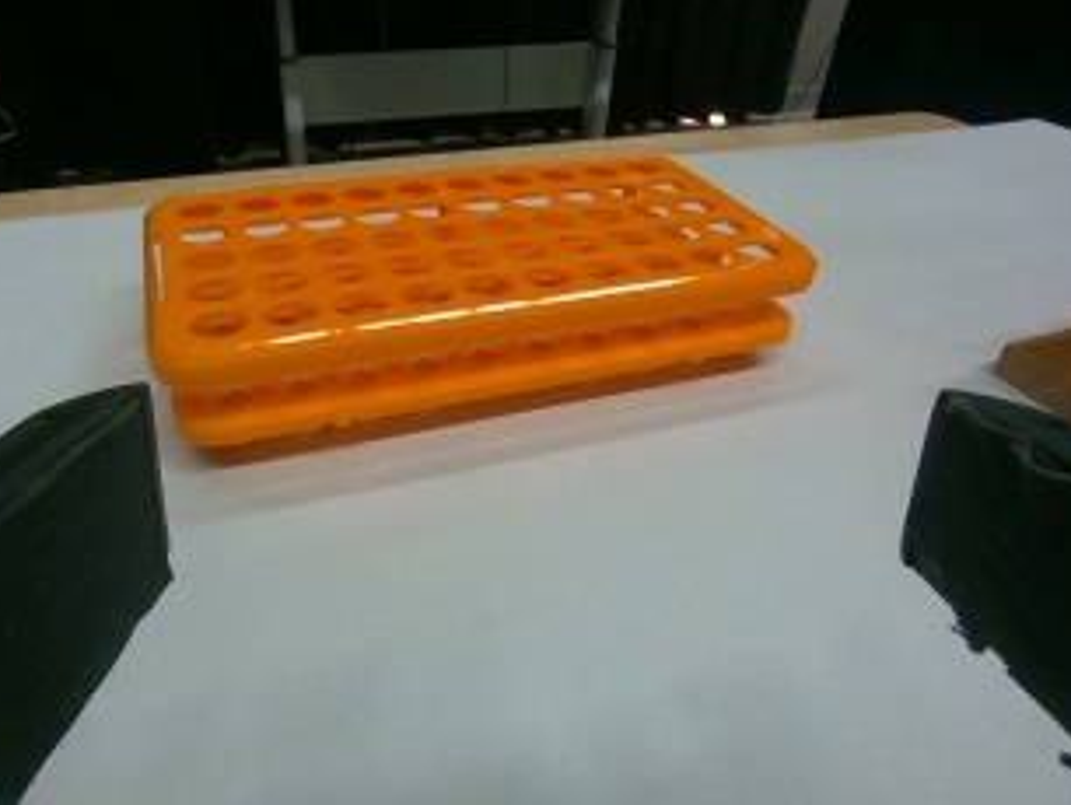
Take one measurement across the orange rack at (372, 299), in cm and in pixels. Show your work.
Physical size ≈ 24.1 cm
Edges: (149, 327), (810, 254)
Apparent size = √((810 - 149)² + (327 - 254)²) = 665 px
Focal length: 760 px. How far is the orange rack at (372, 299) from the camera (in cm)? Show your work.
Distance = focal length · physical size / apparent size = 760 · 24.1 / 665 = 27.5 cm
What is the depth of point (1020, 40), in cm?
120.9
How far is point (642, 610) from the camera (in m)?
0.214
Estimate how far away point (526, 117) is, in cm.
231.2
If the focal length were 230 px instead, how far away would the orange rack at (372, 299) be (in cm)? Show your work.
Distance = focal length · physical size / apparent size = 230 · 24.1 / 665 = 8.3 cm
